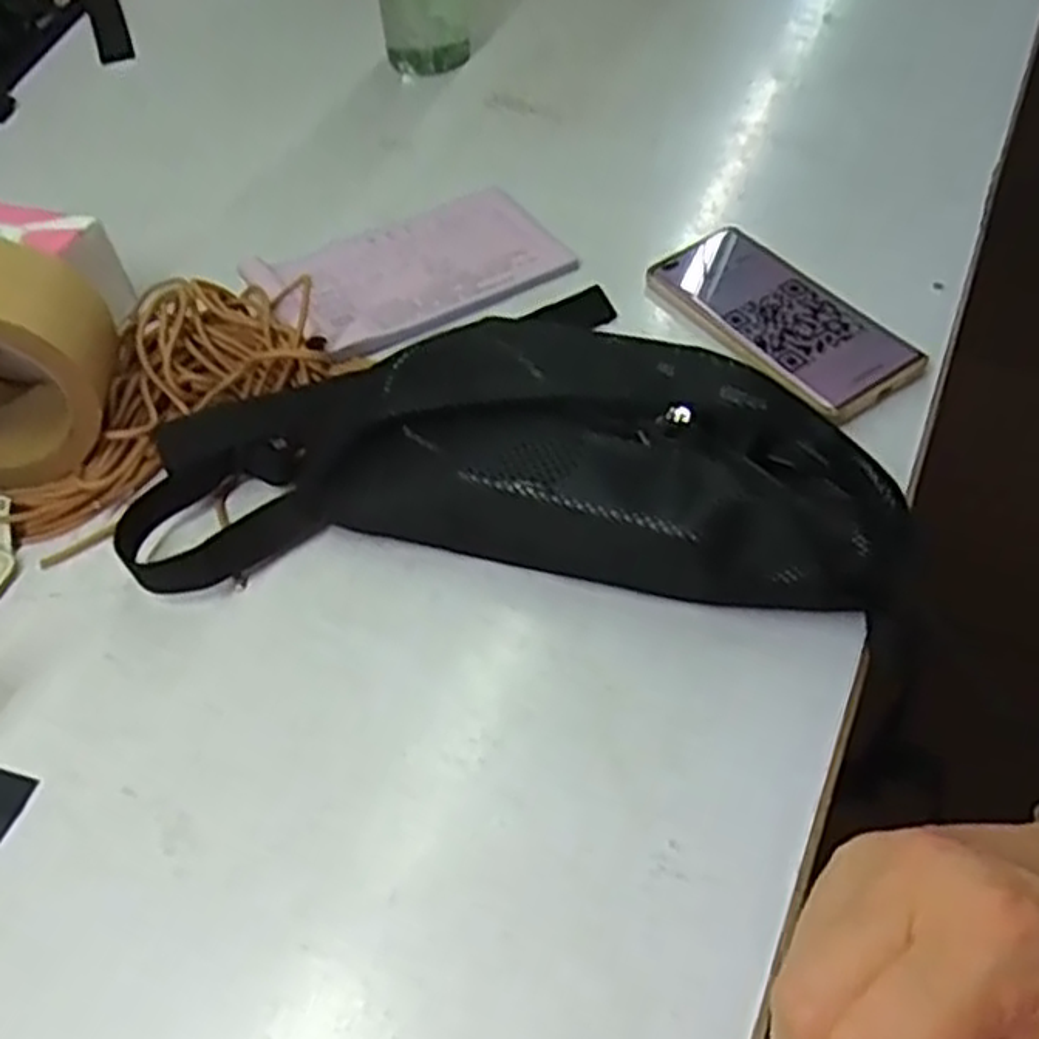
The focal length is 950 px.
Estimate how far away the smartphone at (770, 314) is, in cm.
56.7
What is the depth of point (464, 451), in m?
0.441
